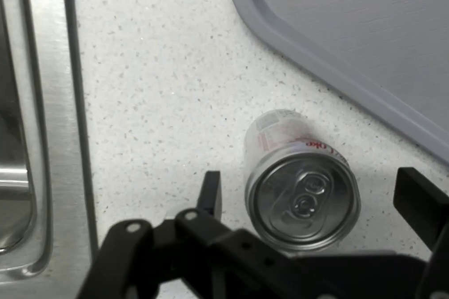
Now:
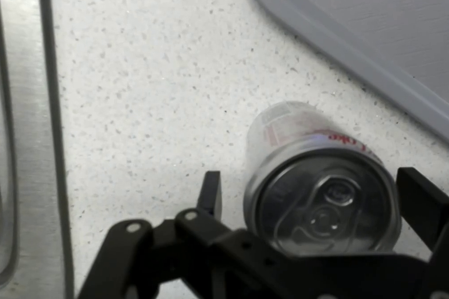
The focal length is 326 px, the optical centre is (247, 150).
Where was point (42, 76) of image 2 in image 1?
[70, 94]
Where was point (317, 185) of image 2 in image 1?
[299, 179]
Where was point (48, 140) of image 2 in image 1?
[77, 147]
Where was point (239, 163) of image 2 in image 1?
[239, 161]
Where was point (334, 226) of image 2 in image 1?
[312, 209]
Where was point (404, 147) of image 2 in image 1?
[376, 144]
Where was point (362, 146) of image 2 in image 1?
[331, 150]
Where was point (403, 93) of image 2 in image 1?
[372, 100]
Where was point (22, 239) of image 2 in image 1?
[55, 232]
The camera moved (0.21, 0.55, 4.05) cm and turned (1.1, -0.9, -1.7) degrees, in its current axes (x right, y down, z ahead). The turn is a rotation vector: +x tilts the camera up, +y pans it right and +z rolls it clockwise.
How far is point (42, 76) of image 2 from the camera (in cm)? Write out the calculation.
In image 1: (70, 94)
Lens distortion: small
Corrected for the turn = (70, 94) rotated by (-1.1, 0.9, 1.7) degrees = (79, 96)
Parallax in x = 79 - 42 = 37 px
Pixels from centre = 79 - 247 = -168 px
Depth = (focal length * move right - pixels from centre * move ahead) / parallax = (326 * 0.21 - (-168) * 4.05) / 37 = (68.46 - (-680.4)) / 37 = 748.86 / 37 = 20.2 cm
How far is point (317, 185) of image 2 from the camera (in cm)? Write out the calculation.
In image 1: (299, 179)
Lens distortion: small
Corrected for the turn = (299, 179) rotated by (-1.1, 0.9, 1.7) degrees = (303, 187)
Parallax in x = 303 - 317 = -14 px
Pixels from centre = 303 - 247 = 56 px
Depth = (focal length * move right - pixels from centre * move ahead) / parallax = (326 * 0.21 - 56 * 4.05) / (-14) = (68.46 - 226.8) / (-14) = -158.34 / (-14) = 11.3 cm
